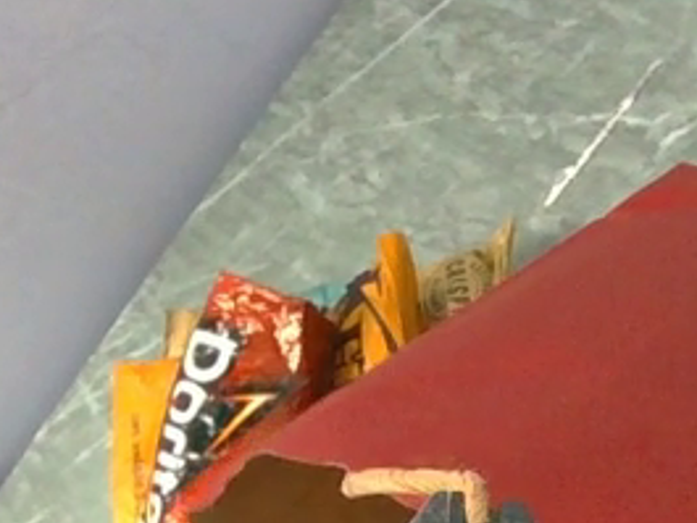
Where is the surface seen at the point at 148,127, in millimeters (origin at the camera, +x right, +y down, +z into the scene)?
(-141, -95, 803)

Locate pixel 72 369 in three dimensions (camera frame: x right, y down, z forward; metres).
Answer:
(-0.214, 0.087, 0.855)

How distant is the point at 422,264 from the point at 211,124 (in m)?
0.257

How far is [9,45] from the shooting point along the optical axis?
2.400ft

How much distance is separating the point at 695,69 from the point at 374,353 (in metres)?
0.240

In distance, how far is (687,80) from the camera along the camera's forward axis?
56.8cm

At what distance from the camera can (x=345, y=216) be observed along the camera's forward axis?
0.702 m

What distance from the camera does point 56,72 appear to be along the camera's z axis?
754 mm

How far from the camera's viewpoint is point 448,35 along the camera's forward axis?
71.0 centimetres

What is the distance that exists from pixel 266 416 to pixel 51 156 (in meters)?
0.345

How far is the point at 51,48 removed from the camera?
74.5 centimetres

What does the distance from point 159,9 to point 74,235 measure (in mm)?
175

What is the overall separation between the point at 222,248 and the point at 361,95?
0.148 m

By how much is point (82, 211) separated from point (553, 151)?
0.369 metres

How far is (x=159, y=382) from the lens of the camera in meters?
0.670

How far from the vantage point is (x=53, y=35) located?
74.3 cm

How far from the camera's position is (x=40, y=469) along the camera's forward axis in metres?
0.807

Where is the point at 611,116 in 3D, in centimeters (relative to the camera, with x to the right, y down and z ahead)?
(15.1, -8.3, 59.2)
